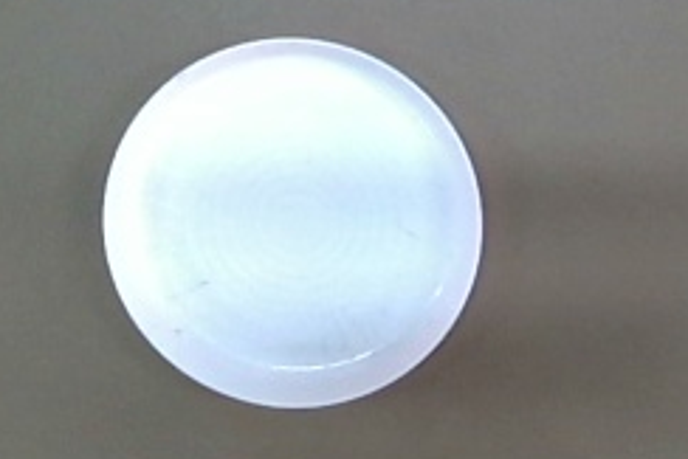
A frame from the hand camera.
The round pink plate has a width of 18.5 cm.
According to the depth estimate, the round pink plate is 54.6 cm from the camera.
